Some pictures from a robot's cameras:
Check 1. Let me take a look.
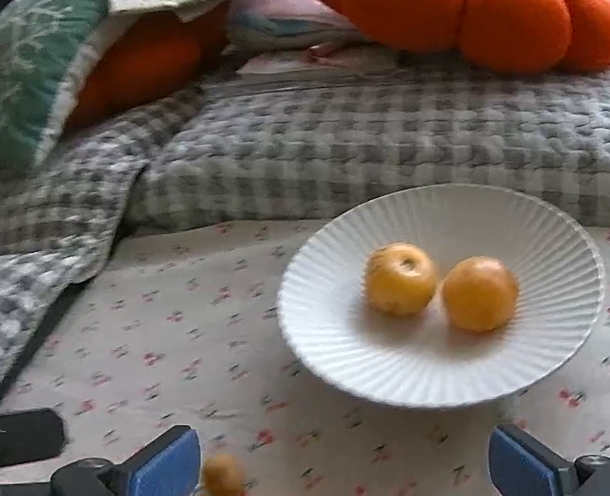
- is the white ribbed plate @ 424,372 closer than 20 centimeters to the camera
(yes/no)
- no
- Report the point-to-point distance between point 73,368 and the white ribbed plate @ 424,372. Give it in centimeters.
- approx. 29.0 centimeters
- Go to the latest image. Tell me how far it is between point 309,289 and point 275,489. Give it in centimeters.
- approx. 13.9 centimeters
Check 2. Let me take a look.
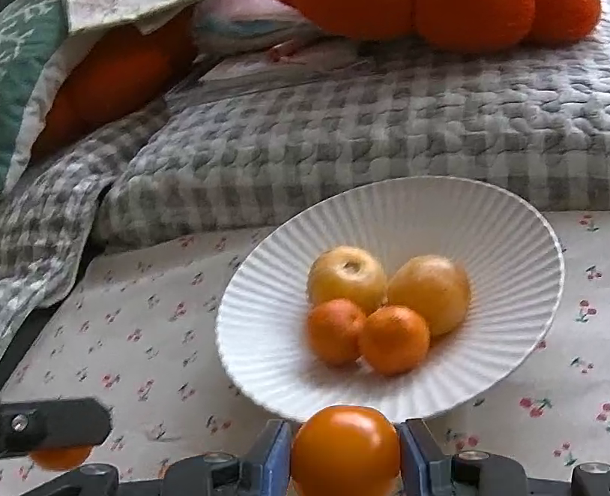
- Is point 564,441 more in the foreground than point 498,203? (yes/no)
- yes
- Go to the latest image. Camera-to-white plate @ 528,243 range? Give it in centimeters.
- approx. 32.2 centimeters
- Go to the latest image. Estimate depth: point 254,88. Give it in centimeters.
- approx. 59.4 centimeters
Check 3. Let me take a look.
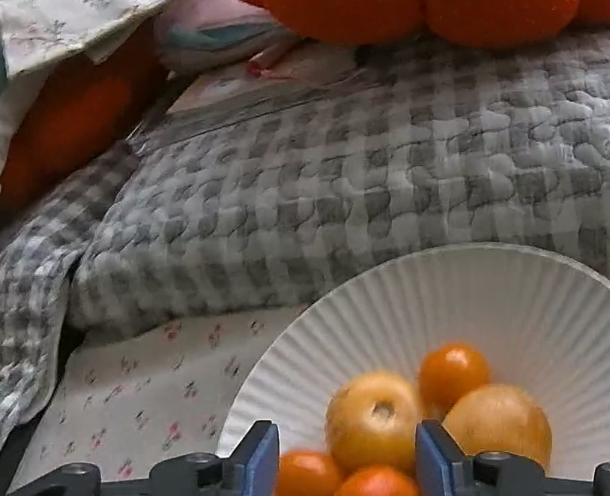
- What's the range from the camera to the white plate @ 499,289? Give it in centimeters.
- approx. 26.8 centimeters
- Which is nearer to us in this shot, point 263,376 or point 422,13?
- point 263,376
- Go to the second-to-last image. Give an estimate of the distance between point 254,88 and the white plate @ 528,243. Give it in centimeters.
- approx. 37.4 centimeters
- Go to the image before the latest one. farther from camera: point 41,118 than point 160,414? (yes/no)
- yes
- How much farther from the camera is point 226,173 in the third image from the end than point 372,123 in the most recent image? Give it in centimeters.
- 14.8 centimeters
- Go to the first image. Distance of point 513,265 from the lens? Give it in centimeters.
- approx. 37.8 centimeters
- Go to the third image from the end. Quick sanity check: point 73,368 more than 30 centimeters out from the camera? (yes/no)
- yes
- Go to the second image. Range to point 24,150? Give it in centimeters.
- approx. 59.3 centimeters
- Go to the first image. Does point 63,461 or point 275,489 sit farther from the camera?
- point 63,461
